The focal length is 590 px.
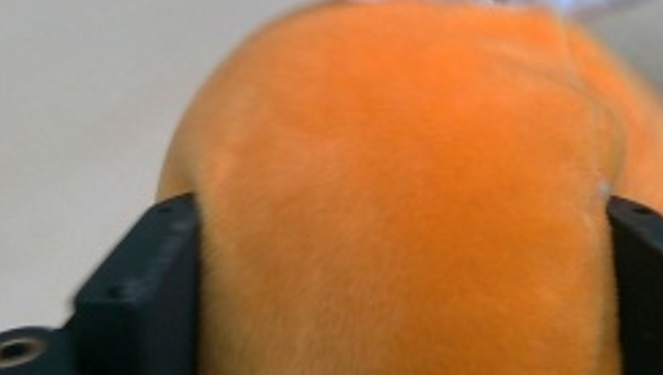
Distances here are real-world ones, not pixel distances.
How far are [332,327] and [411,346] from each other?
0.011 meters

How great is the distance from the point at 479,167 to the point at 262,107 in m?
0.037

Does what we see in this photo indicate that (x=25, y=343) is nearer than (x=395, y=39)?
Yes

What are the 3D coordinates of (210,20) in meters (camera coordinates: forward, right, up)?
(0.279, -0.057, 0.079)

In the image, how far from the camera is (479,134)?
92 millimetres

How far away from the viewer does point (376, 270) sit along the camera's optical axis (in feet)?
0.278

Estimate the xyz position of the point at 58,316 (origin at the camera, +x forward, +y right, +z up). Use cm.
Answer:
(17.8, -8.2, -3.9)

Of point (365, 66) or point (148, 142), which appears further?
point (148, 142)

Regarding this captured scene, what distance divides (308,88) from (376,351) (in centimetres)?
4.4

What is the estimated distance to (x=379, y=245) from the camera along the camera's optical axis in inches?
3.39

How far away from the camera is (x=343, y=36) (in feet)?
0.394

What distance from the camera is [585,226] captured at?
3.47 inches

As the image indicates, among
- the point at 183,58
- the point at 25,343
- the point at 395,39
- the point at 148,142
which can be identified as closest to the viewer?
the point at 25,343

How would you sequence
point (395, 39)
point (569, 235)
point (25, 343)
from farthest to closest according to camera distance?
point (395, 39) → point (569, 235) → point (25, 343)

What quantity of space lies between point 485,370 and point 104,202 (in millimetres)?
163

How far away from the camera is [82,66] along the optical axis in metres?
0.254

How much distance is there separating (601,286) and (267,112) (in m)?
0.059

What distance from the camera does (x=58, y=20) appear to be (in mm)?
274

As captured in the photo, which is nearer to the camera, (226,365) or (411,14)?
(226,365)

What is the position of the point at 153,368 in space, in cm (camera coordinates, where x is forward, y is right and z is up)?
(7.1, -2.1, -2.2)

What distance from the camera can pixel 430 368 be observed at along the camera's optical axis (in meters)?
0.080

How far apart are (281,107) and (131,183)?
0.131 m

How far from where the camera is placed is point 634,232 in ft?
0.275
